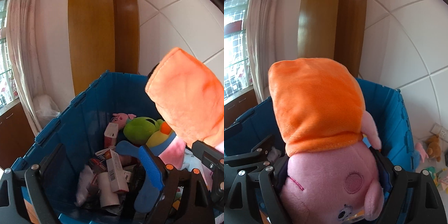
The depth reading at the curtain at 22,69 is 60.7 centimetres.
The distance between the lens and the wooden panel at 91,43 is 41.3 centimetres.
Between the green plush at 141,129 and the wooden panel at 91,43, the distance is 43.4 centimetres.
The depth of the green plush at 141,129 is 22.5 centimetres.
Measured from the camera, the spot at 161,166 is 7.1 centimetres away.
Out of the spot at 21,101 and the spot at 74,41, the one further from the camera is the spot at 21,101.
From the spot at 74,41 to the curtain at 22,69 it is 60.2 centimetres.
